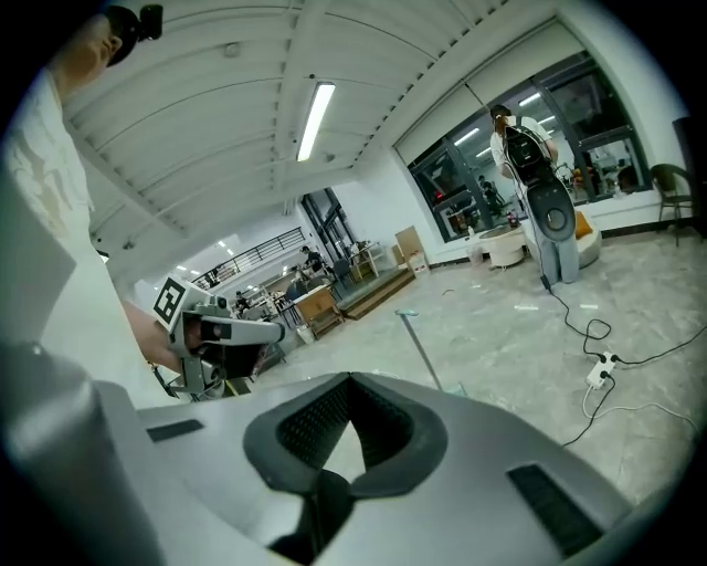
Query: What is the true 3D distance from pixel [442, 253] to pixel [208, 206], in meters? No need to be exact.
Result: 4.18 meters.
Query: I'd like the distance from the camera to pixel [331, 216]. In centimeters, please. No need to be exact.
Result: 575 centimeters.
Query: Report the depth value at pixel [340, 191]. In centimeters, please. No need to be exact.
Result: 434 centimeters.
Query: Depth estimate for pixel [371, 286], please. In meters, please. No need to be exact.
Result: 3.43 meters.
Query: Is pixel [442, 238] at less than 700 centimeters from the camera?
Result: Yes.
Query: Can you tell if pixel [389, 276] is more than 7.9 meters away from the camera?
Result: No.
